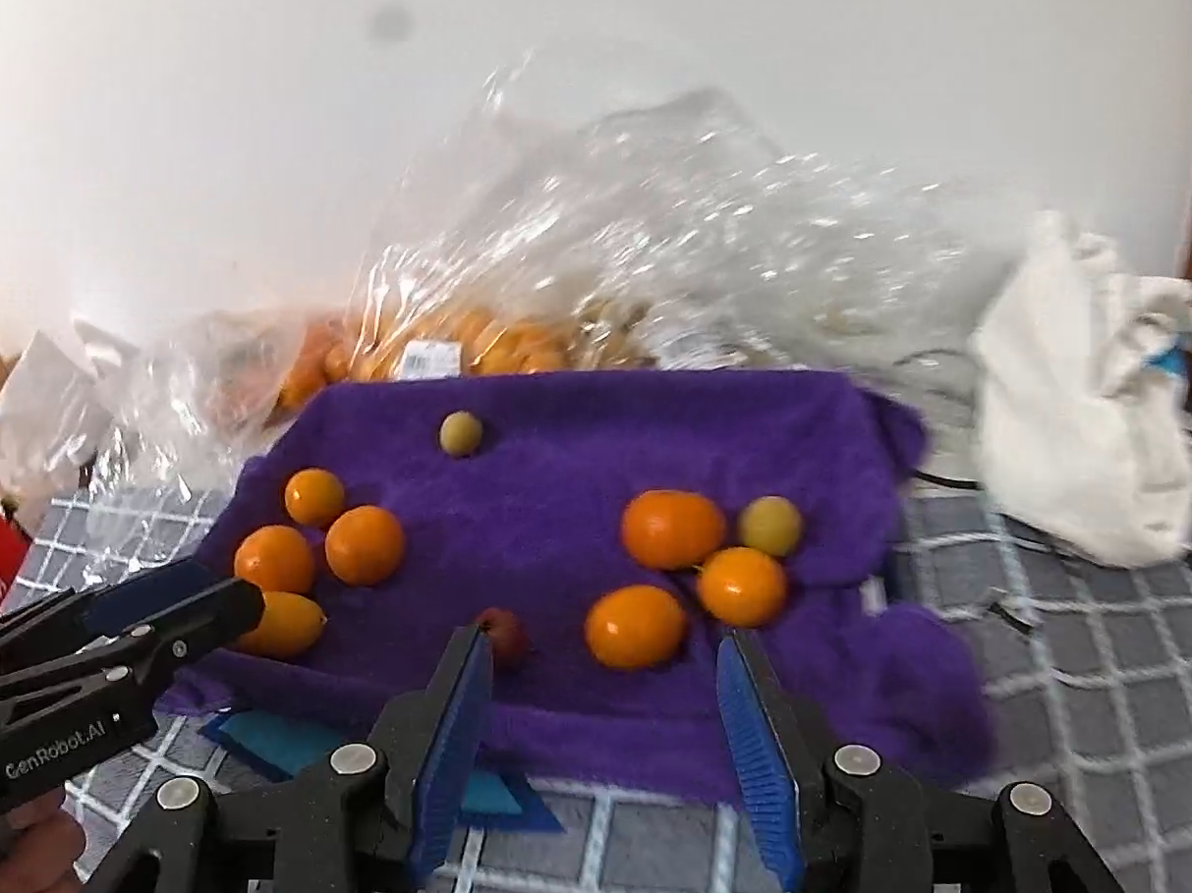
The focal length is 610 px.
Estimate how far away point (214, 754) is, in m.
0.212
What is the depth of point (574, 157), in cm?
36.9
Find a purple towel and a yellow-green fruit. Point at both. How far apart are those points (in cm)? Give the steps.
Purple towel: at (594, 451), depth: about 33.1 cm
Yellow-green fruit: at (770, 525), depth: about 24.5 cm
Offset across the image: about 8.3 cm
Depth offset = 33.1 - 24.5 = 8.6 cm
Straight-line distance = sqrt(offset across the image^2 + depth offset^2) = sqrt(8.3^2 + 8.6^2) = 12.0 cm
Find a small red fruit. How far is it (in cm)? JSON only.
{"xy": [507, 635], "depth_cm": 22.7}
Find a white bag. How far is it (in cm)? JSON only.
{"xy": [1085, 431], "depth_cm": 20.2}
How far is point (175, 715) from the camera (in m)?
0.231
